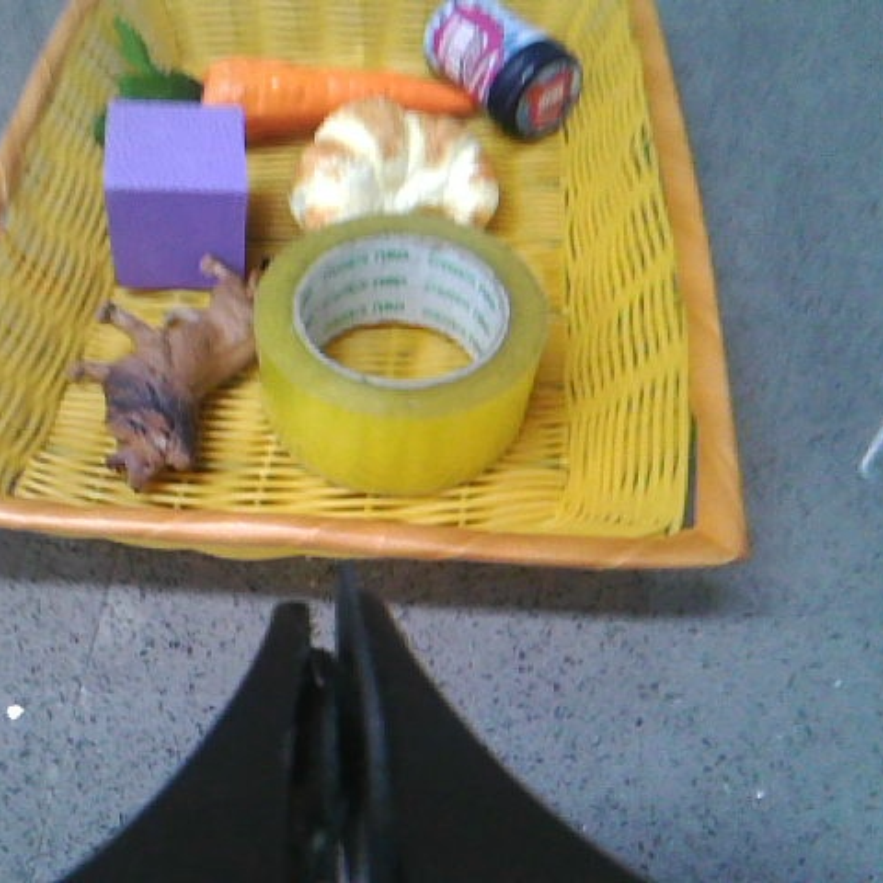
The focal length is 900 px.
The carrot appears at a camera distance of 45.9 cm.
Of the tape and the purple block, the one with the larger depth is the purple block.
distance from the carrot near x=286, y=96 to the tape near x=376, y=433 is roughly 22.3 cm
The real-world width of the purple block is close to 5.9 cm.
